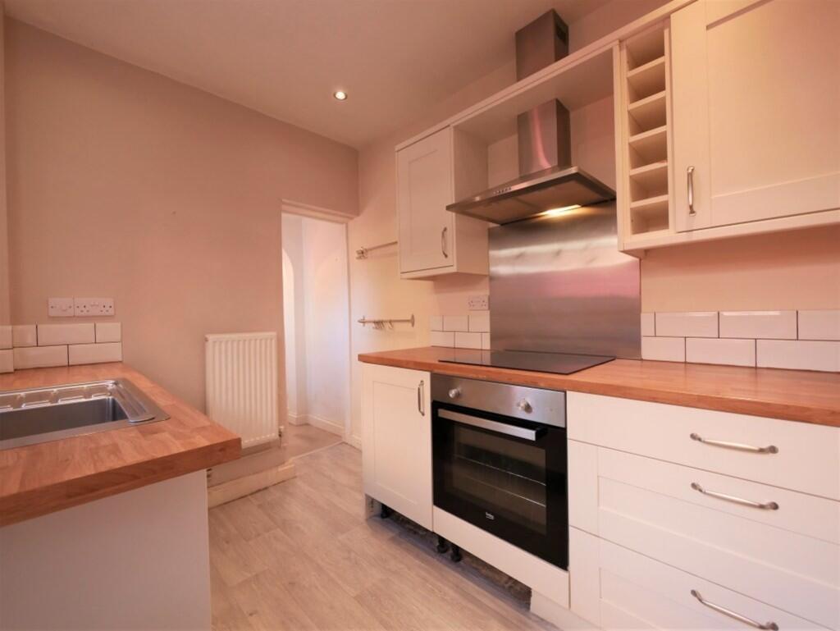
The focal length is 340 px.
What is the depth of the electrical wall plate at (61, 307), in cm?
166.6
